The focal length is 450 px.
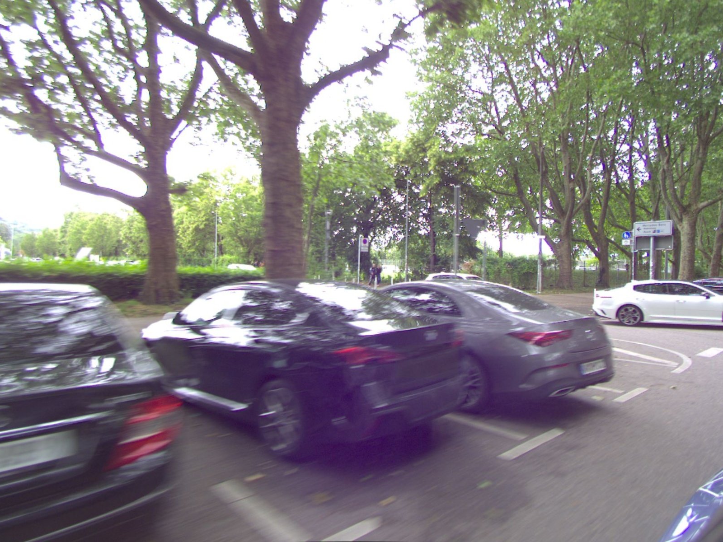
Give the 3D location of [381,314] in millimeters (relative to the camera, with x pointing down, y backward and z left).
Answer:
(366, -3917, -174)

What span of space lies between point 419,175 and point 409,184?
5.21 m

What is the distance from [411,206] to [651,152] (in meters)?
28.1

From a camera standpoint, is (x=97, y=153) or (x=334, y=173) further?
(x=334, y=173)

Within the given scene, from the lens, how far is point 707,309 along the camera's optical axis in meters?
13.0

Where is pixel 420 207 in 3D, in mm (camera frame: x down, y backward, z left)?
(-4589, -33880, -4444)

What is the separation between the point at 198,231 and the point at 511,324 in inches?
2535

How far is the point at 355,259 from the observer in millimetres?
39118

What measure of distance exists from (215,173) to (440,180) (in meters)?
18.9

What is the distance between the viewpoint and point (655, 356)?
8.18 m

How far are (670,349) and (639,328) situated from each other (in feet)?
12.5

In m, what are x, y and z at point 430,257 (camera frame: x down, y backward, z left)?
(-1.02, -34.63, -5.31)

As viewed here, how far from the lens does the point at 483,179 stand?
39430mm

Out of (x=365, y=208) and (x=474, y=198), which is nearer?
(x=474, y=198)

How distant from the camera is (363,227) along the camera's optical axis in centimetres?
3938

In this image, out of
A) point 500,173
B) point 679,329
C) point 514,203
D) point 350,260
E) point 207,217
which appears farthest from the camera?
point 207,217

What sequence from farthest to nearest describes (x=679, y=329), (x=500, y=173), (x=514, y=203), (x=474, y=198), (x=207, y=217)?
(x=207, y=217), (x=514, y=203), (x=500, y=173), (x=474, y=198), (x=679, y=329)

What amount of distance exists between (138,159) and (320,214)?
645 inches

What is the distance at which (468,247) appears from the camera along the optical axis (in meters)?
31.1

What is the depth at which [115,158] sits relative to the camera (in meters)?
13.9

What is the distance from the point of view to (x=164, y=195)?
13.4 metres

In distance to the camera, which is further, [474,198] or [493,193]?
[493,193]

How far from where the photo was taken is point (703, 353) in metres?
8.42
